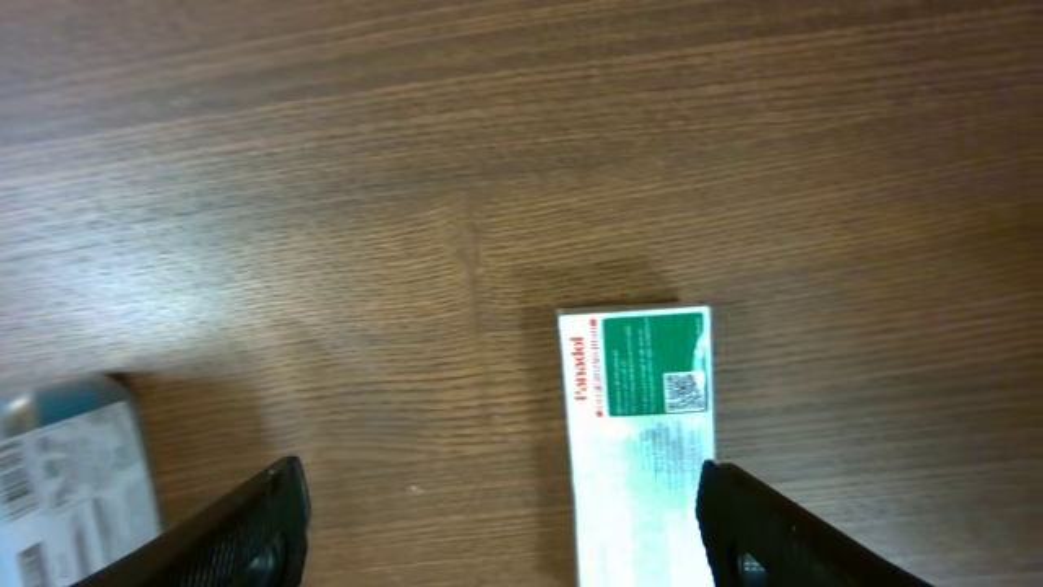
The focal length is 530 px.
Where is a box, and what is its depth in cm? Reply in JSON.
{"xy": [641, 437], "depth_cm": 18.3}
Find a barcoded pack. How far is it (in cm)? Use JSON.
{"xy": [74, 473], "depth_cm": 17.7}
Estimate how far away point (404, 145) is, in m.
0.207
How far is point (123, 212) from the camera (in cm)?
21.1
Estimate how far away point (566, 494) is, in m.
0.211
